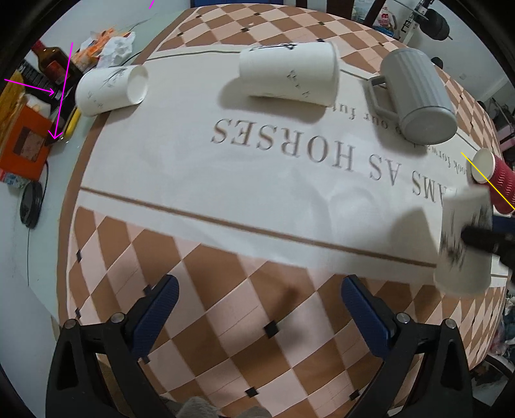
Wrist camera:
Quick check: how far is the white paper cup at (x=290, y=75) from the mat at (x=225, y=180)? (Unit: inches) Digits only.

4.4

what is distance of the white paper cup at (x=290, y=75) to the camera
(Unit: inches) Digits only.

5.4

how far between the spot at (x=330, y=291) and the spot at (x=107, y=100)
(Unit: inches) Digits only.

12.6

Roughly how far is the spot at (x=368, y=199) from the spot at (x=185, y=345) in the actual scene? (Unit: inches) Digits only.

8.8

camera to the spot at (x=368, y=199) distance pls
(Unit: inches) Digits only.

6.6

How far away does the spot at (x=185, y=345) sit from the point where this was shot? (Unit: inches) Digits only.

6.0

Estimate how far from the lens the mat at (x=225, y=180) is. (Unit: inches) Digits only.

6.8

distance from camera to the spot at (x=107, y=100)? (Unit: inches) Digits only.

6.0

